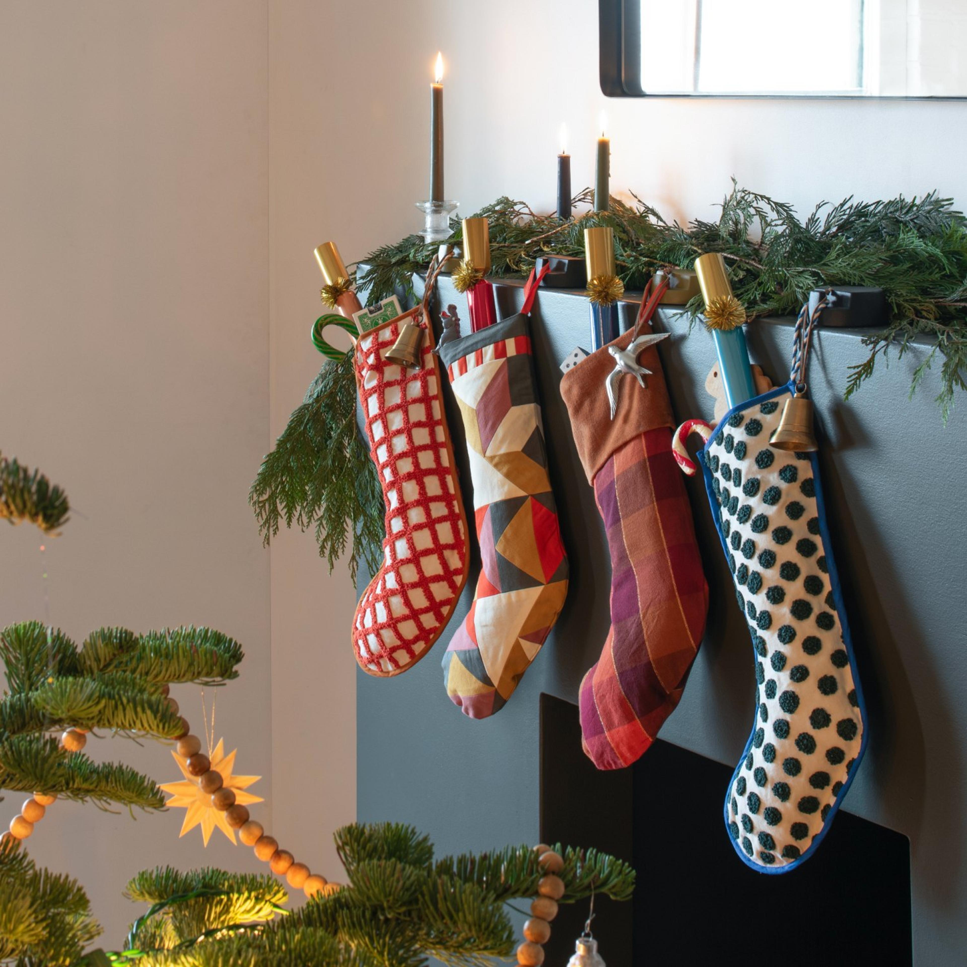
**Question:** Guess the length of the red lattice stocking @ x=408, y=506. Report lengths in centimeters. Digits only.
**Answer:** 47

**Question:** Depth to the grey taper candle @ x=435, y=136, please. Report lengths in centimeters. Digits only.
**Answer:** 226

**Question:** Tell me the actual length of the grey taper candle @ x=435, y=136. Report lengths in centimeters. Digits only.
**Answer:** 20

